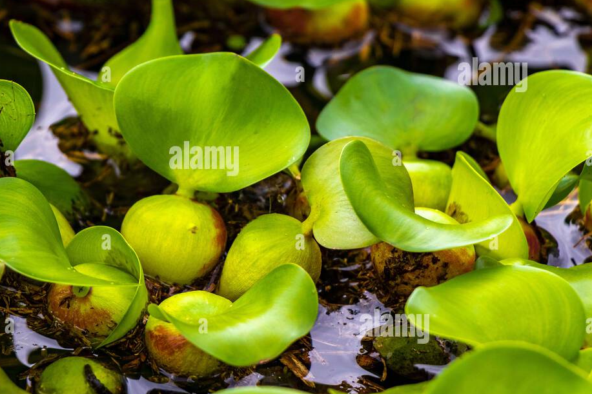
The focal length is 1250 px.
The bulbous float at 175,237 measures 3 centimetres across.
The bulbous float at 175,237 sits 41 centimetres from the camera.
